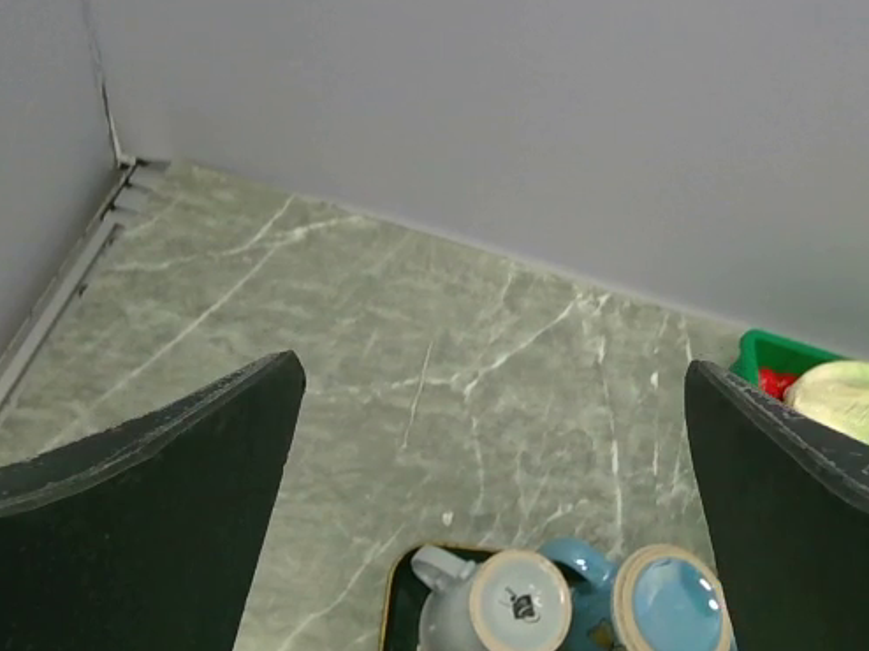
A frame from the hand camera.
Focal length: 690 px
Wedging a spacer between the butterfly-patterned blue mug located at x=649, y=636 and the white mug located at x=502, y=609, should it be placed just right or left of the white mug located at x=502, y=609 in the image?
right
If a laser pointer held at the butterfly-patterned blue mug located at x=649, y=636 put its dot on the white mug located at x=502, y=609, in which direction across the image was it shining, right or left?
left
